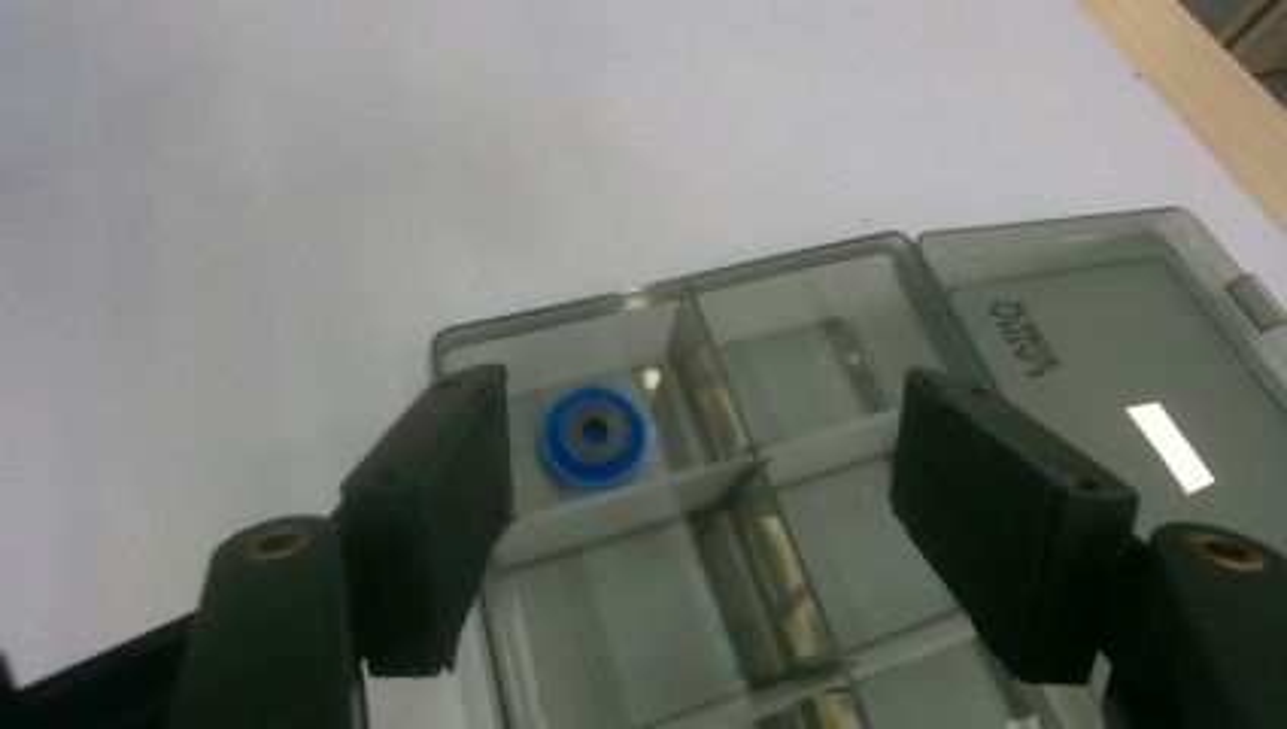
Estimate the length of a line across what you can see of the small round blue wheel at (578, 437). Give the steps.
Physical span ≈ 2.9 cm
Opposite edges: (541, 437), (648, 437)
Apparent span = 648 - 541 = 107 px
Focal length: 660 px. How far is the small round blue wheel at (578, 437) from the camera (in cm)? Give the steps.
Depth = focal length · physical span / apparent span = 660 · 2.9 / 107 = 17.9 cm
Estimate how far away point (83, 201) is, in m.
0.208
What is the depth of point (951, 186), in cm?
25.3
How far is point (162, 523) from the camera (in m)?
0.168
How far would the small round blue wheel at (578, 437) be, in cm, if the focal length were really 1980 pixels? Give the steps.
Depth = focal length · physical span / apparent span = 1980 · 2.9 / 107 = 53.7 cm
